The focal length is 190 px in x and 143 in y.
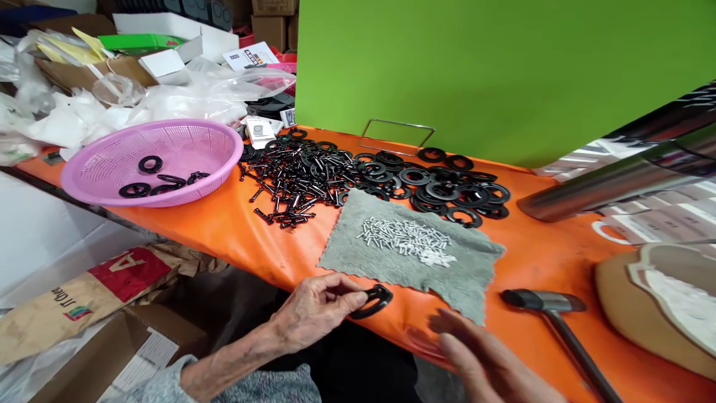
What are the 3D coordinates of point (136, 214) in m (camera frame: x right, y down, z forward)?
(-0.427, 0.040, 0.258)

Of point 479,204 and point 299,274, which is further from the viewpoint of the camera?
point 479,204

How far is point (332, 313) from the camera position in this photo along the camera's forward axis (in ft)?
0.685

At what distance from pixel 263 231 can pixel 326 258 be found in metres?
0.120

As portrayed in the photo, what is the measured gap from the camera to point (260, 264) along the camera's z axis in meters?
0.284

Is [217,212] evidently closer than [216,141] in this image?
Yes

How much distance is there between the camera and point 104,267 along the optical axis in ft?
1.124

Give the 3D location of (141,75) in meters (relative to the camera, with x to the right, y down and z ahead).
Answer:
(-0.600, -0.496, 0.352)

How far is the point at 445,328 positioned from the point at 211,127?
0.558 m

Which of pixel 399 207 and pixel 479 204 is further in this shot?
pixel 479 204

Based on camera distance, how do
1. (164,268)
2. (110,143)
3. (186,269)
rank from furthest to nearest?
(186,269) → (164,268) → (110,143)

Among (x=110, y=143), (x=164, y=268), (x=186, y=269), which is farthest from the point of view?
(x=186, y=269)

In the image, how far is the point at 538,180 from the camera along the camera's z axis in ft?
2.027

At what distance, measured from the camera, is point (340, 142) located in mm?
545

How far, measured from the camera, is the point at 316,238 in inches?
13.50

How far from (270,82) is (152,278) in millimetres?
898

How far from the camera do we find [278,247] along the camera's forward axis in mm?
309

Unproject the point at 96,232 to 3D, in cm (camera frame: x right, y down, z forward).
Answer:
(-79.1, 14.4, 35.8)

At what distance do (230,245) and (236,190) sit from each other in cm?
15.7

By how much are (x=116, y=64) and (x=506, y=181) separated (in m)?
1.003

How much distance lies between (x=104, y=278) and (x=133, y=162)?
0.444 metres

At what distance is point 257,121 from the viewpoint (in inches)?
18.20

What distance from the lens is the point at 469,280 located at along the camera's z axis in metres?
0.375
